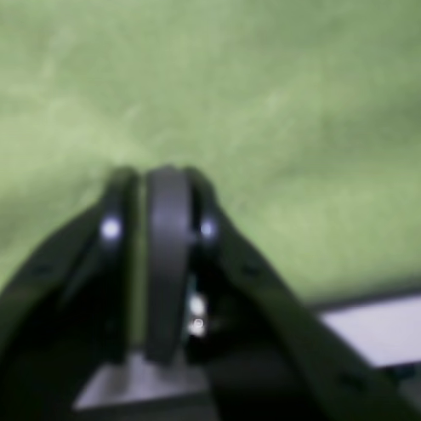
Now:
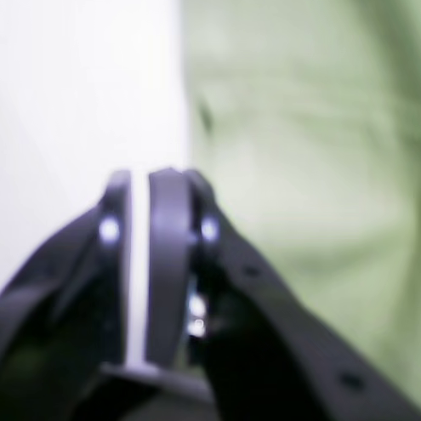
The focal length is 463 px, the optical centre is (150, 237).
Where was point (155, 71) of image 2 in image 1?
out of view
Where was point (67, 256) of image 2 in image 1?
on the gripper
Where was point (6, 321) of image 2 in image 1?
on the gripper
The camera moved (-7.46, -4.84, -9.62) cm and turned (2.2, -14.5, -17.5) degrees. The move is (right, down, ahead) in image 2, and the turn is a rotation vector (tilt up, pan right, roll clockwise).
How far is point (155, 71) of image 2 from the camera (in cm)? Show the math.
Same point in image 1: out of view, so can't triangulate
Depth by eye ≈ 20.0 cm
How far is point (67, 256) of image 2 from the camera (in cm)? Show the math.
Same point in image 1: it moves with the camera, so can't triangulate
Depth by eye ≈ 9.1 cm
